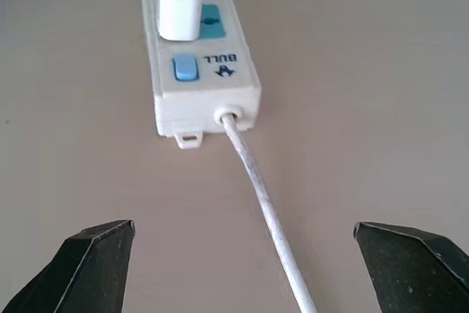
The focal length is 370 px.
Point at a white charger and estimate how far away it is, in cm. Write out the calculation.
Pixel: (180, 4)
Opposite edges: (157, 6), (201, 6)
Span in the image = 201 − 157 = 44 px
Physical span ≈ 2.3 cm
Depth = focal length × physical span / span in the image = 370 × 2.3 / 44 = 19.3 cm
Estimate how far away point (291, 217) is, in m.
0.20
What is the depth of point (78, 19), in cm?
26.6
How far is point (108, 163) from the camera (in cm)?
20.6
